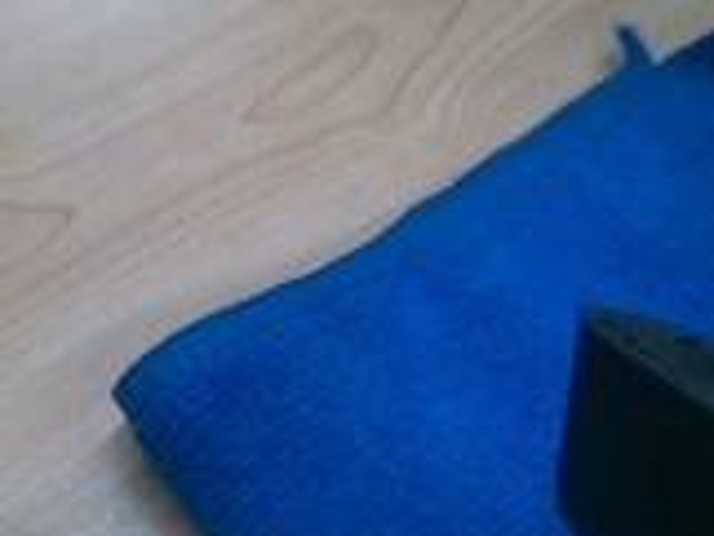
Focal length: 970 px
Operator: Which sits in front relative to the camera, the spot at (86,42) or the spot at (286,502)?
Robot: For the spot at (86,42) versus the spot at (286,502), closer to the camera is the spot at (286,502).
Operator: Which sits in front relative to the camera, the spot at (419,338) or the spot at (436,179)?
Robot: For the spot at (419,338) versus the spot at (436,179), closer to the camera is the spot at (419,338).
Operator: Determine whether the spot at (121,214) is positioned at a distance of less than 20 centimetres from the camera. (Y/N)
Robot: Y
